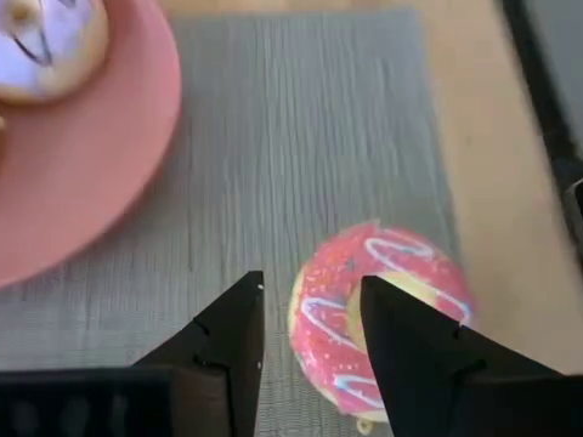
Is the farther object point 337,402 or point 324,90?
point 324,90

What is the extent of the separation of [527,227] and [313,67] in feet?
0.521

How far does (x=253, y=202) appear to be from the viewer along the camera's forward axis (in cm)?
21.5

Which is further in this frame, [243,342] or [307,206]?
[307,206]

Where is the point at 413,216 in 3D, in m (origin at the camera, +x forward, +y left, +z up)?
(0.223, -0.068, 0.001)

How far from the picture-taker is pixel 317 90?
24.2 centimetres

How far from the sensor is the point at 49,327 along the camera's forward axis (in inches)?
7.28

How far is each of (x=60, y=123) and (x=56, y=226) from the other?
0.208 feet

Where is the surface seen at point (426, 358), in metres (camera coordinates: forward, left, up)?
(0.072, -0.025, -0.026)

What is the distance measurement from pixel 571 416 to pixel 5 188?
236 millimetres

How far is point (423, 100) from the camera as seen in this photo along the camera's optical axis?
24.7 centimetres

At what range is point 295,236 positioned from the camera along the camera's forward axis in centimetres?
21.1

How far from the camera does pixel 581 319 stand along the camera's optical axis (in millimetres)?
212

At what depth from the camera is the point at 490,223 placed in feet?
0.743

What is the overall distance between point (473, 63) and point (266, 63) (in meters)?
0.136

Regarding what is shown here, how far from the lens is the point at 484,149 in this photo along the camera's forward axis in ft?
0.791

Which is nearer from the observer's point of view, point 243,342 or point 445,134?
point 243,342
